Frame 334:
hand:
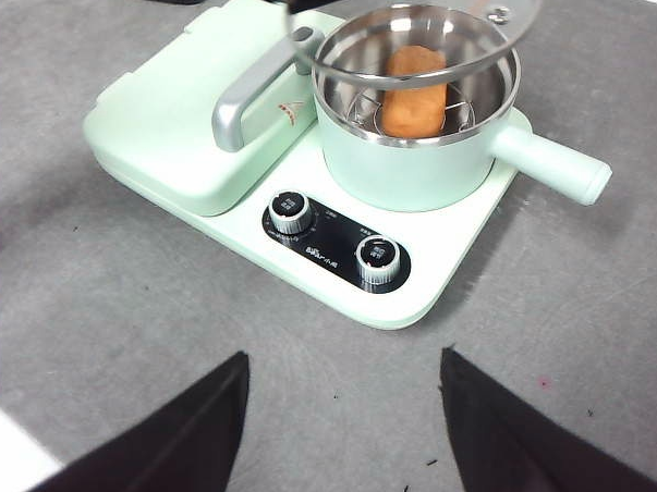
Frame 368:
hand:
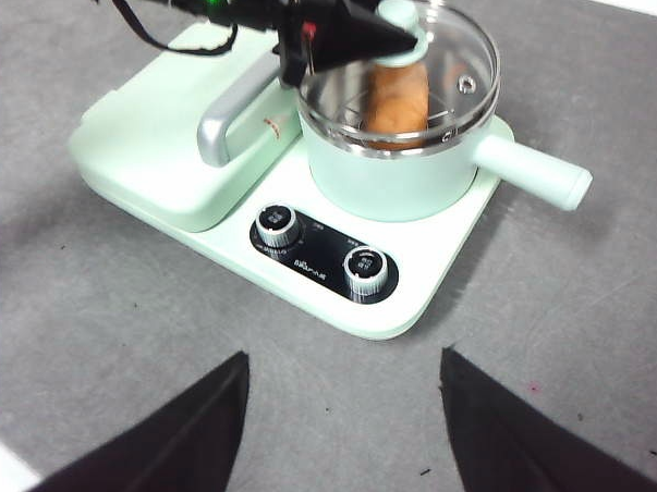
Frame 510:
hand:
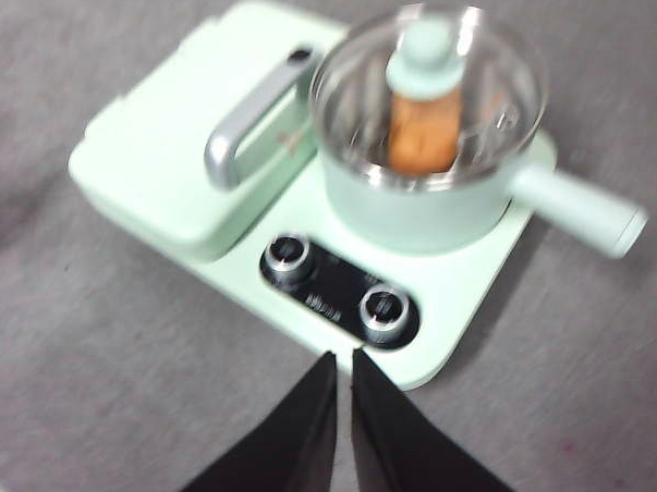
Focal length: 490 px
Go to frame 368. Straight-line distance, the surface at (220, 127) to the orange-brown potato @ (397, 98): 144 millimeters.
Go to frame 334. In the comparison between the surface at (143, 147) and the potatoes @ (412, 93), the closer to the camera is the potatoes @ (412, 93).
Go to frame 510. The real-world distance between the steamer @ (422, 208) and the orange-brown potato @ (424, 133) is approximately 52 millimeters.
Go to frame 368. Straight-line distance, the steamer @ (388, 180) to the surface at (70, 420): 318 millimeters.
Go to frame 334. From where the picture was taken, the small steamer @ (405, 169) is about 362 millimeters away.
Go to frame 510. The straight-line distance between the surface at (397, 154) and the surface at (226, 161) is 127 millimeters.
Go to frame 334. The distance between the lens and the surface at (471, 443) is 97 millimeters.
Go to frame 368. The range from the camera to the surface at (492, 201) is 485 millimeters.
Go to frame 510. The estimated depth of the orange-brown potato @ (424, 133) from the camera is 329 millimeters.
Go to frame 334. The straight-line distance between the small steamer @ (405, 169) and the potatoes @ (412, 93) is 58 millimeters.
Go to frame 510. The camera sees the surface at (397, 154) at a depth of 343 millimeters.
